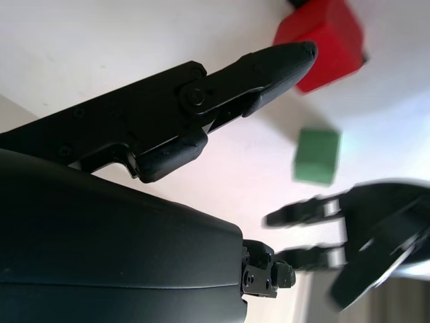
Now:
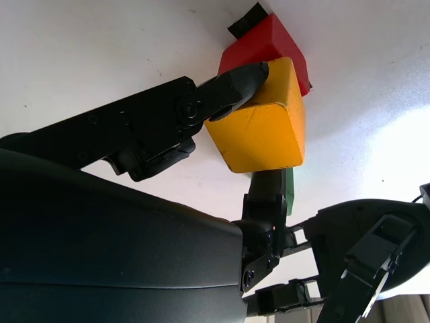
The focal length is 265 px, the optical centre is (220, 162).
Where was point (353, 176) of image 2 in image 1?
[403, 155]
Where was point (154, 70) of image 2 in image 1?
[214, 38]
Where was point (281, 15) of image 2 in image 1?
out of view
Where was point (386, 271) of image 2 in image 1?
[408, 247]
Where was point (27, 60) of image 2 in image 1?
[107, 25]
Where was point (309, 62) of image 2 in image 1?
[367, 36]
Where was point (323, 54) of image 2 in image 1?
[384, 27]
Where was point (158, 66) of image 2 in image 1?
[218, 34]
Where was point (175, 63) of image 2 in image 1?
[233, 32]
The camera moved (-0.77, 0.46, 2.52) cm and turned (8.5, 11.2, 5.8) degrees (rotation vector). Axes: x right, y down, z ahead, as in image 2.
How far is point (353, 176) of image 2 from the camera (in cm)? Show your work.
Match in image 1: (403, 155)
Lens distortion: small
Without the rotation = (403, 155) rotated by (-8.5, -11.2, -5.8) degrees = (336, 179)
Parallax in x = 336 - 353 = -17 px
Pixels from centre = 336 - 220 = 116 px
Depth = (focal length * move right - pixels from centre * move ahead) / parallax = (265 * (-0.77) - 116 * 2.52) / (-17) = (-204.05 - 292.32) / (-17) = -496.37 / (-17) = 29.2 cm
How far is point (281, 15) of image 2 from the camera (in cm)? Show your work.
Match in image 1: out of view, so can't triangulate
Depth ≈ 18.7 cm
